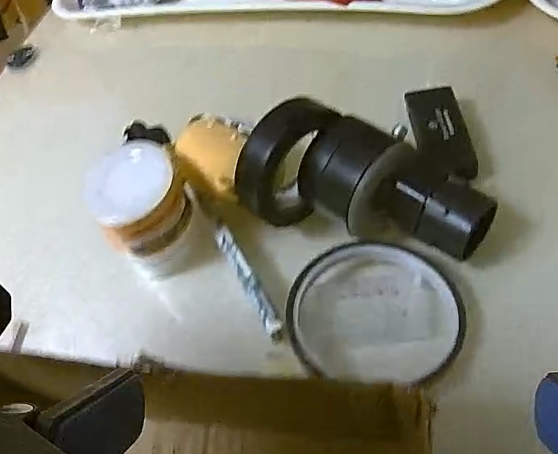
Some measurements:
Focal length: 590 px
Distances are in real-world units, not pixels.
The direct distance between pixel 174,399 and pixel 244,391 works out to 4.3 centimetres.
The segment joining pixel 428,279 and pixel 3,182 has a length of 32.3 centimetres.
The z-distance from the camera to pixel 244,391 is 24.1 centimetres.
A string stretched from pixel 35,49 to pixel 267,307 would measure 38.3 centimetres.
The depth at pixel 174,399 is 26.5 centimetres.
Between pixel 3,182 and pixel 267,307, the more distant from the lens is pixel 3,182.
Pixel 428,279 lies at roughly 31.1 centimetres from the camera.
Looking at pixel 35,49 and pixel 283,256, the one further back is pixel 35,49.
